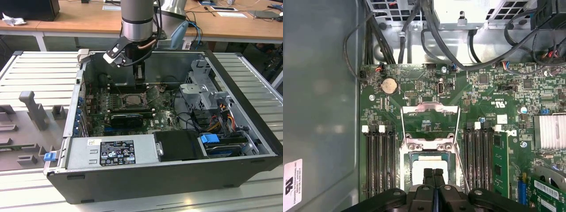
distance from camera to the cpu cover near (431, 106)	9 inches.
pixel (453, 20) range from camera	6 inches.
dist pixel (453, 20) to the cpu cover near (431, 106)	4 inches.
